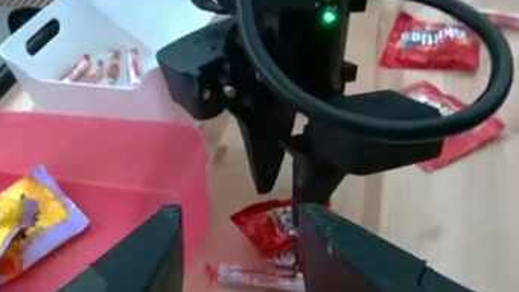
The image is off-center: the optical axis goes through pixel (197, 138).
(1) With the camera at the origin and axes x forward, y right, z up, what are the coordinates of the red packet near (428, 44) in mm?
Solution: [448, 210, 86]
